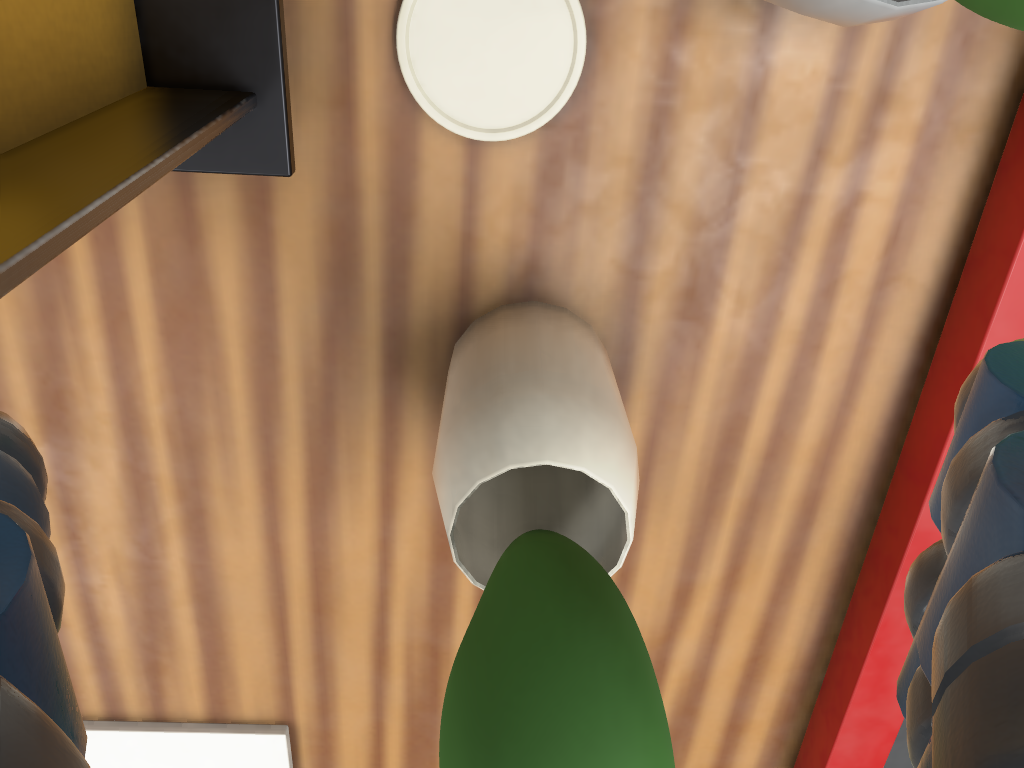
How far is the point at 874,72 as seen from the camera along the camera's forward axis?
46.8cm

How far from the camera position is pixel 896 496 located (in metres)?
0.592

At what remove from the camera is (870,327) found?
21.53 inches

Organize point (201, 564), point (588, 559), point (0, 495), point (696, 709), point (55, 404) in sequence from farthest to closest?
1. point (696, 709)
2. point (201, 564)
3. point (55, 404)
4. point (588, 559)
5. point (0, 495)

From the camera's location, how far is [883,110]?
479 mm

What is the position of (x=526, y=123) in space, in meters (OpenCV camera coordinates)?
(0.008, -0.149, 0.471)

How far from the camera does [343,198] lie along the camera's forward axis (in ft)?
1.637

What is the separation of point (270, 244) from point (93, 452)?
213 mm

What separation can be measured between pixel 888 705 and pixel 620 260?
427mm

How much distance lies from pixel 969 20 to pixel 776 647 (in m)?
0.485

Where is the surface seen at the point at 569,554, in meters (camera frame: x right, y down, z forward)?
(0.025, 0.073, 0.350)

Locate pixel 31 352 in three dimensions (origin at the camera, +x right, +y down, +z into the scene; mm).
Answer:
(-319, -21, 546)

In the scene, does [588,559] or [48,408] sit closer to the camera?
[588,559]

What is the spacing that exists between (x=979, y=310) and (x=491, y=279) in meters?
0.301

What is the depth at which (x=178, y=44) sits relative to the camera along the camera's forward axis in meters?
0.414

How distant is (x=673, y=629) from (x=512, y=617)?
0.400 metres

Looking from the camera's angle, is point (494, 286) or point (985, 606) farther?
point (494, 286)

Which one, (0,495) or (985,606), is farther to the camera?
(0,495)

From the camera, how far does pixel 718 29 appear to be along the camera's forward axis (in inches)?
17.96

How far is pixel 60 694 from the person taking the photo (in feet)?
0.263

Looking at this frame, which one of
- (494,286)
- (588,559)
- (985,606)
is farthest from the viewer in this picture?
(494,286)

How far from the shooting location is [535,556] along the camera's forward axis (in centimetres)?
34.9

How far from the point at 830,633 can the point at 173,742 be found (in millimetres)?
572
